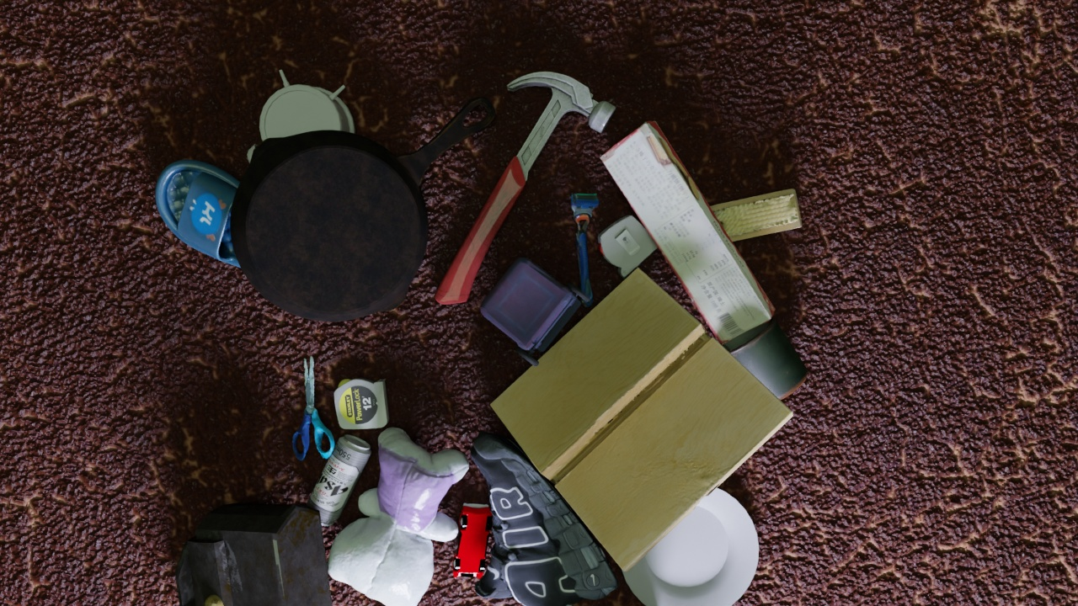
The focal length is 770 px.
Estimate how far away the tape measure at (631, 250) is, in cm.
95.0
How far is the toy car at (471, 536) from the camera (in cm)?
96.3
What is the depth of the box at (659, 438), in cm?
88.3
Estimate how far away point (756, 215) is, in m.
0.924
